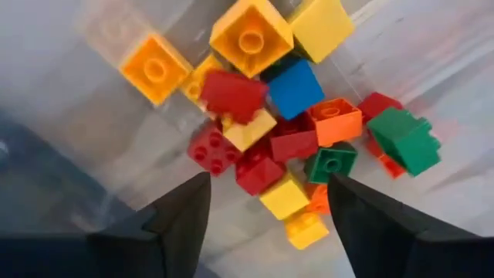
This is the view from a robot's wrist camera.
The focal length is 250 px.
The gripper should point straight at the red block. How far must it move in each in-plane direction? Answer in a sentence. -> The end effector points straight at the red block after shifting 2.0 cm to the left and 3.0 cm up.
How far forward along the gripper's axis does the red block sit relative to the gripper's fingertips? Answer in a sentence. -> Looking down the gripper's axis, the fingertips are behind the red block by 5.4 cm.
